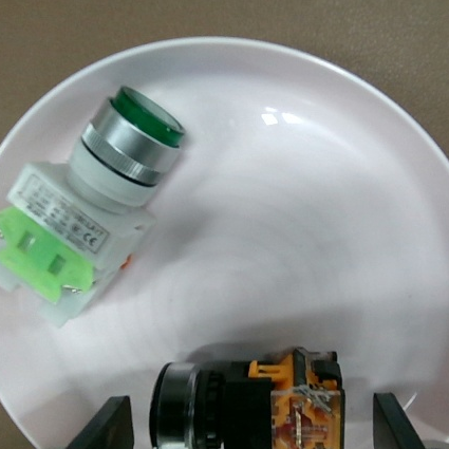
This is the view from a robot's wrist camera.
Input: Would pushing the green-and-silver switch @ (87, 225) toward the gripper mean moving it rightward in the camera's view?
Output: yes
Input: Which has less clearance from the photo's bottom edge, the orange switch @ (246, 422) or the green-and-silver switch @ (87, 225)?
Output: the orange switch
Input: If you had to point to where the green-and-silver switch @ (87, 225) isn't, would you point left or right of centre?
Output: right
